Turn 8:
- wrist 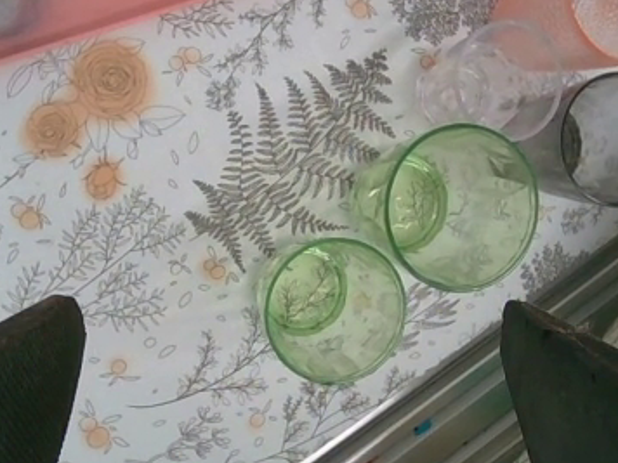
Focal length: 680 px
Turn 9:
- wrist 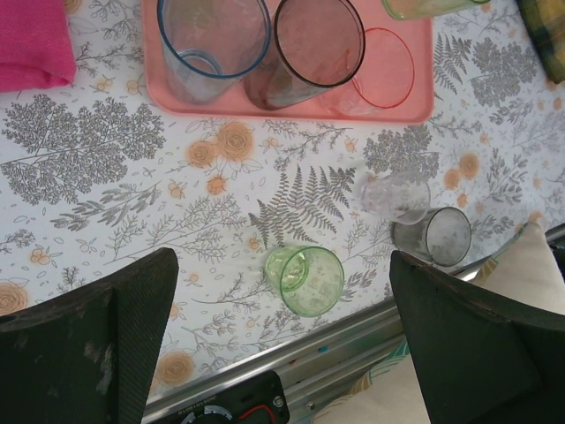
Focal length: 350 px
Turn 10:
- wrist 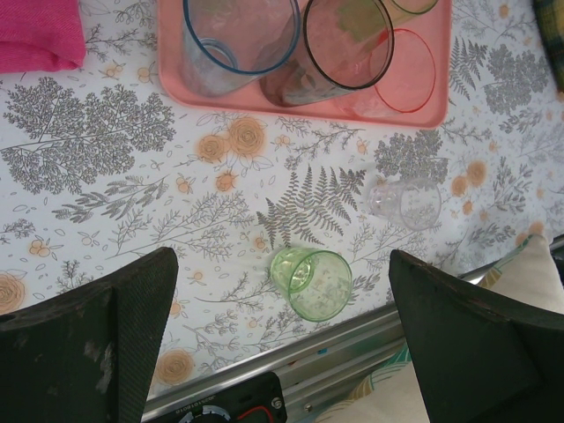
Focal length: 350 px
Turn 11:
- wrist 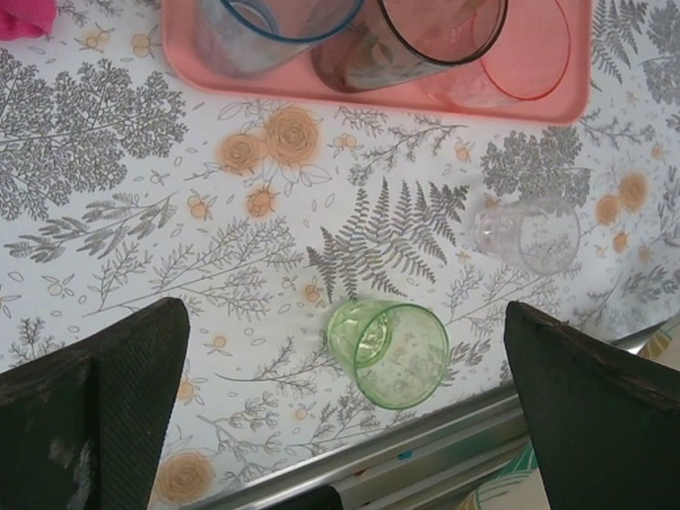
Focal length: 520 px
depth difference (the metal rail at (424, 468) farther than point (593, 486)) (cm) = 36.5
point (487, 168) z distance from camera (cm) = 45.9
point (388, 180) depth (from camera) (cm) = 42.3
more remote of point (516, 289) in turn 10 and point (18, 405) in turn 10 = point (516, 289) in turn 10
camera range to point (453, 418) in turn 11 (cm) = 46.6
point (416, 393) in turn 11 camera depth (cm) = 36.3
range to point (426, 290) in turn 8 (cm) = 43.5
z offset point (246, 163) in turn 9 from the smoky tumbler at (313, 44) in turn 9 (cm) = 8.3
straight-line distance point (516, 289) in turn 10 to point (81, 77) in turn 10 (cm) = 54.9
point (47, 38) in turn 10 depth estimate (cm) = 28.8
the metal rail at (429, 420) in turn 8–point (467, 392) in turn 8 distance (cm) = 3.1
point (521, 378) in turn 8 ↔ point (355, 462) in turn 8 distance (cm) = 31.8
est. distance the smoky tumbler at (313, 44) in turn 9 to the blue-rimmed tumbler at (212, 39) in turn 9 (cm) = 10.4
